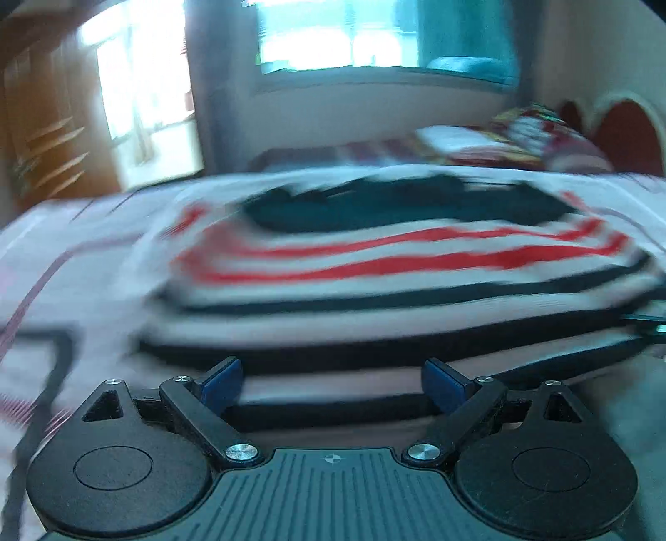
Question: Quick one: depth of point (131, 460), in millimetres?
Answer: about 52 millimetres

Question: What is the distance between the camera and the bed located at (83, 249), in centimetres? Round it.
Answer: about 26 centimetres

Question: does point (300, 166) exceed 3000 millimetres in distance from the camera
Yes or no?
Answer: no

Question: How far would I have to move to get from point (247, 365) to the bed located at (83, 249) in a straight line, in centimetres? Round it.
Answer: about 27 centimetres

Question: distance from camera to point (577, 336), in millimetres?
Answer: about 144 millimetres

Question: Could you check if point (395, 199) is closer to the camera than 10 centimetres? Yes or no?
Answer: no

